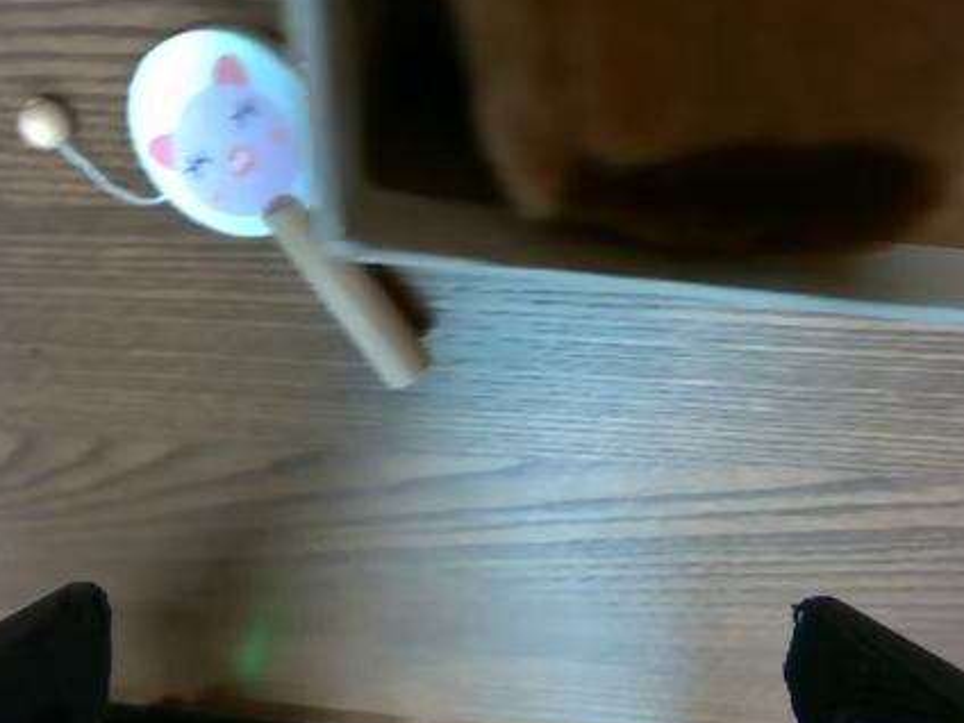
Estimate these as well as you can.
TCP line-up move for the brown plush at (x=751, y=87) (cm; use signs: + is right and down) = [+2.5, -6.6]
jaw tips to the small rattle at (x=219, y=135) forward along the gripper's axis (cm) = 10.9
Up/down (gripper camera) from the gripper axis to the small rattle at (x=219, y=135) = up
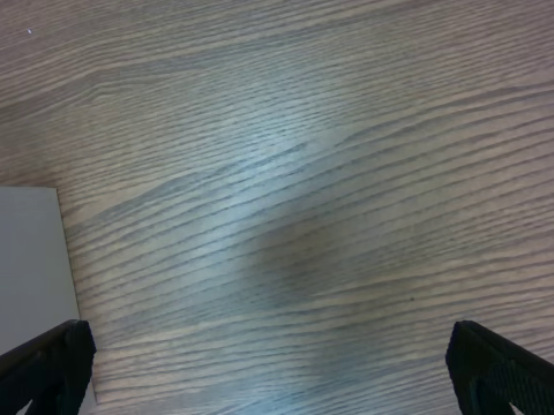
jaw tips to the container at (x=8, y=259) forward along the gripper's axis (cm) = 13.3
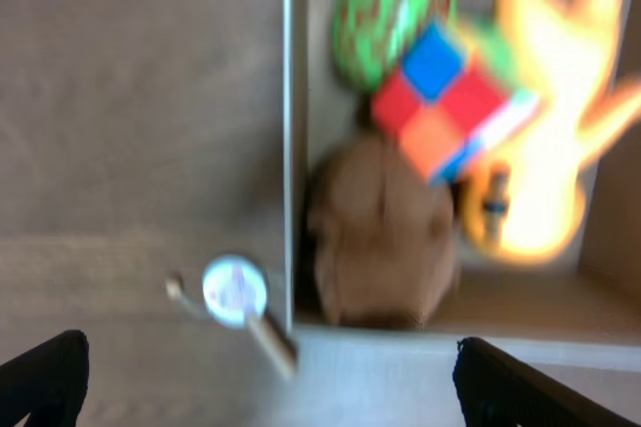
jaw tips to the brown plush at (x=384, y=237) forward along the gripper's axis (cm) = 7.5
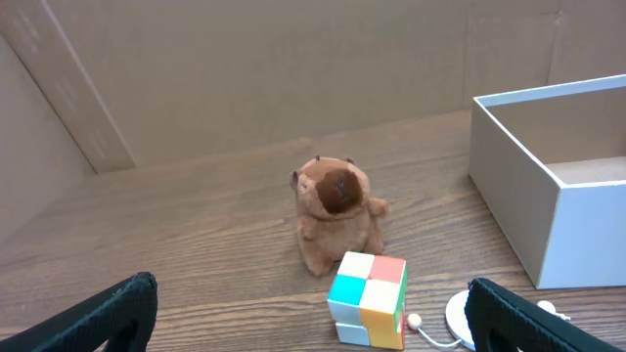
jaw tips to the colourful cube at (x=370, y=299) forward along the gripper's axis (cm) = 9.2
